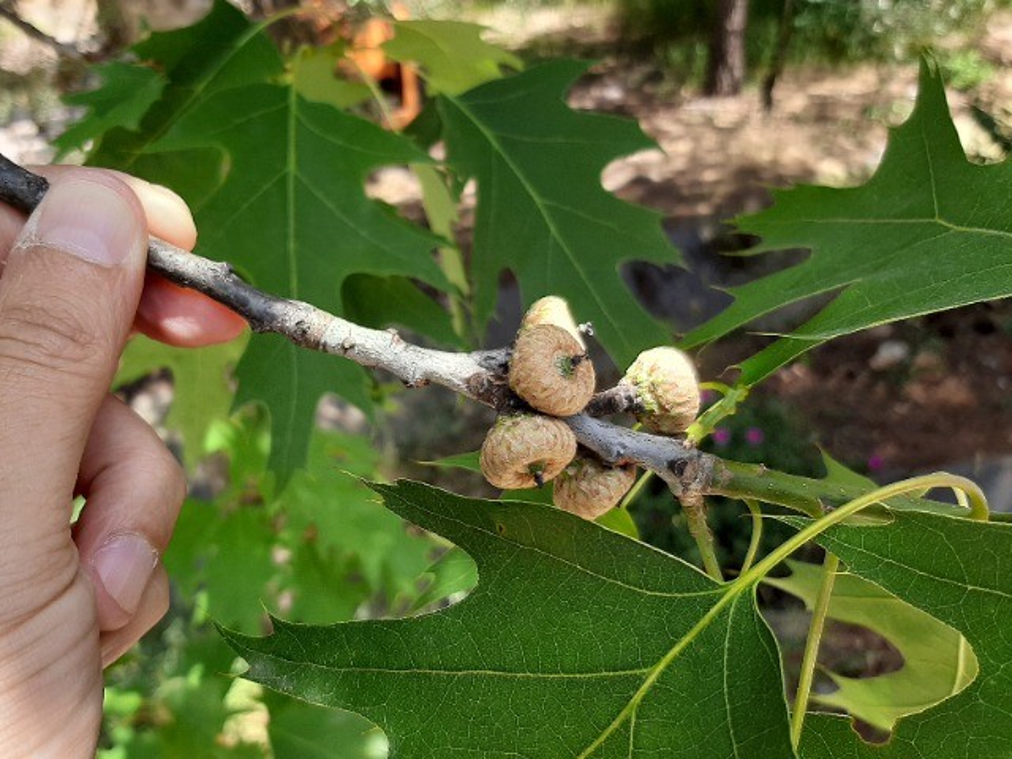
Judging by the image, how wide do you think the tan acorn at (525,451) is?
13 millimetres
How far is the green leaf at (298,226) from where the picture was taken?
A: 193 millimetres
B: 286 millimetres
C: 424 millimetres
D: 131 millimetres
B
